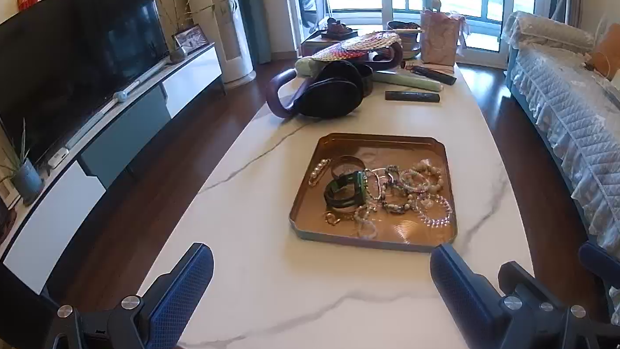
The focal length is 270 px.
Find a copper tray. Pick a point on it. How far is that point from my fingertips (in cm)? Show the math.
Where the fingertips would meet: pixel (320, 237), depth ≈ 13.1 cm
Copper tray: pixel (398, 231), depth ≈ 38.0 cm
Forward = object depth − fingertip depth = 38.0 − 13.1 = 24.9 cm
Right of the fingertips ≈ 11.5 cm
Down from the fingertips ≈ 5.9 cm
Total distance = √(forward² + right² + down²) = √(24.9² + 11.5² + 5.9²) = 28.1 cm
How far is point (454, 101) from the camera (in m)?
0.65
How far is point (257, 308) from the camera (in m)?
0.31
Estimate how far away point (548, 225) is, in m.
0.72
